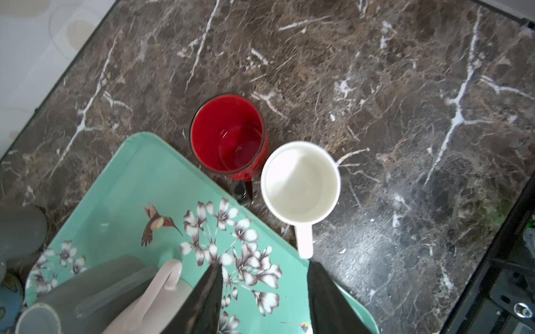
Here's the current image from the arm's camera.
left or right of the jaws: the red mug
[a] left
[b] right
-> a
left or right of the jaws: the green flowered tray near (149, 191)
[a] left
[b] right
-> a
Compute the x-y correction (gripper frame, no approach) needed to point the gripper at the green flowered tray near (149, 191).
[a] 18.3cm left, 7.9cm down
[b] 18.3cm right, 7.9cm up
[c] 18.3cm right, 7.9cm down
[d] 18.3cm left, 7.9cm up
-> a
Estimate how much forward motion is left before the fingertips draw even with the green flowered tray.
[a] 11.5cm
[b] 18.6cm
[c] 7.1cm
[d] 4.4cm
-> b
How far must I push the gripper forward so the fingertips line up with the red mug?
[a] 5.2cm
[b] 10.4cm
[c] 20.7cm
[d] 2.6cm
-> c
